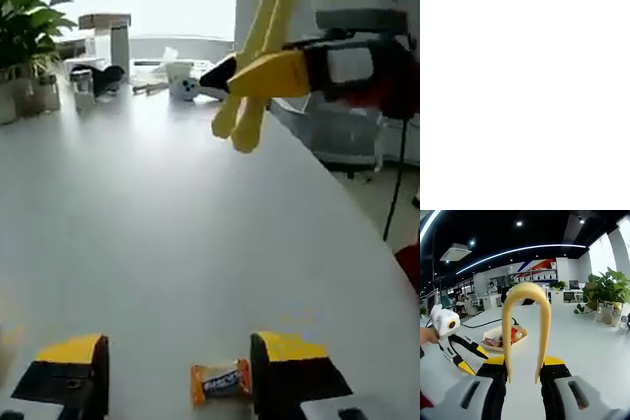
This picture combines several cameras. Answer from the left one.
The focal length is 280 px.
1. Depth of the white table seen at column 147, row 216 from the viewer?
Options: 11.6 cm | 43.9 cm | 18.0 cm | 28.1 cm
28.1 cm
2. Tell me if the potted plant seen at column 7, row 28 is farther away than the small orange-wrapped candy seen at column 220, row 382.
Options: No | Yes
Yes
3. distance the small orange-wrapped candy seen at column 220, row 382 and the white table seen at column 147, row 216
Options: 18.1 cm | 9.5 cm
18.1 cm
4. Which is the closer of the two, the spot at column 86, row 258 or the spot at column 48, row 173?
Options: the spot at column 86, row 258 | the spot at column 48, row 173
the spot at column 86, row 258
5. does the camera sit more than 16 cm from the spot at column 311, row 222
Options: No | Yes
Yes
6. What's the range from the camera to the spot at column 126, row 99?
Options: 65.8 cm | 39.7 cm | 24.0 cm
65.8 cm
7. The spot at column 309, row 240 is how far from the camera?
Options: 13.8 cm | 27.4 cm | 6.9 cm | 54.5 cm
27.4 cm
